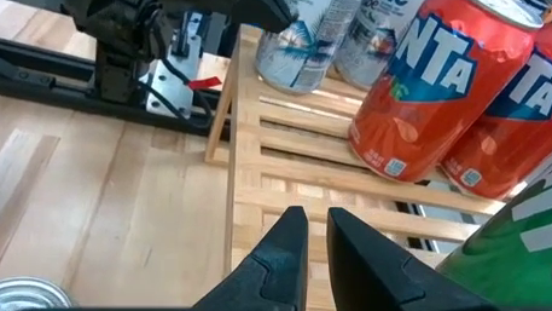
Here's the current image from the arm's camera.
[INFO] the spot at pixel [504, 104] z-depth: 24 cm.
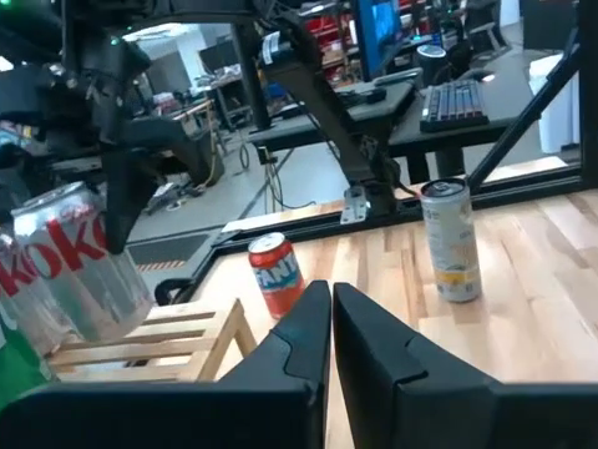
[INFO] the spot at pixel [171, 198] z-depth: 445 cm.
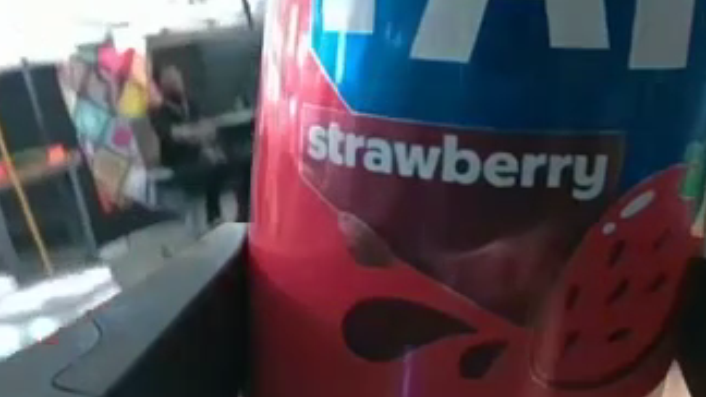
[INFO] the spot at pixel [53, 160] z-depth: 435 cm.
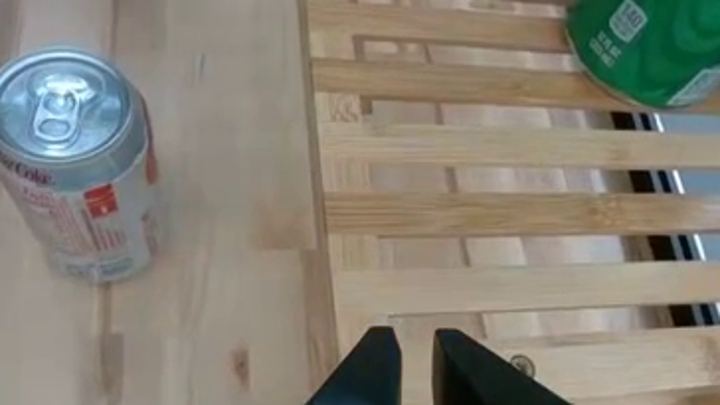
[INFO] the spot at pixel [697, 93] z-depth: 24 cm.
